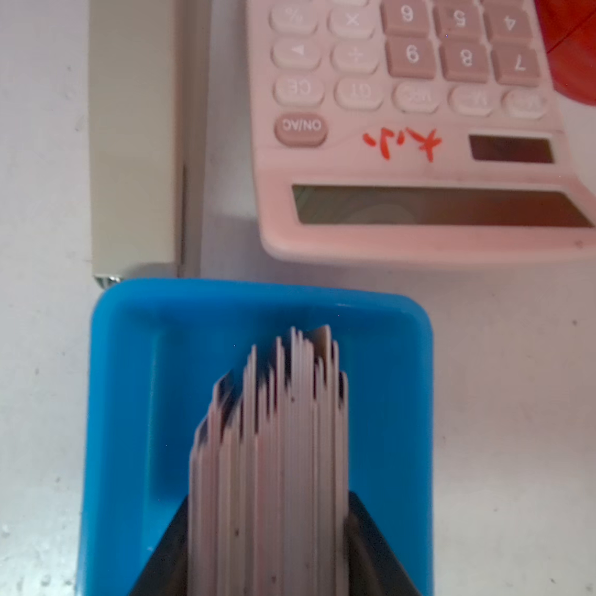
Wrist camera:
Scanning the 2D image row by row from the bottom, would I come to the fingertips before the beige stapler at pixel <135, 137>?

Yes.

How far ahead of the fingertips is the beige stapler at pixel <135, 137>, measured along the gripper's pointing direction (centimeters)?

Roughly 4.6 cm ahead of the tips.

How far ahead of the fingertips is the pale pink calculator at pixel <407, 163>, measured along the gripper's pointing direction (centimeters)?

Roughly 6.4 cm ahead of the tips.

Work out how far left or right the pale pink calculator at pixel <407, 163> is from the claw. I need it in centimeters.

5.0 cm right or so.

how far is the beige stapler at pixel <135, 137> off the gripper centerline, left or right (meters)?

Roughly 0.033 m left for the beige stapler at pixel <135, 137>.

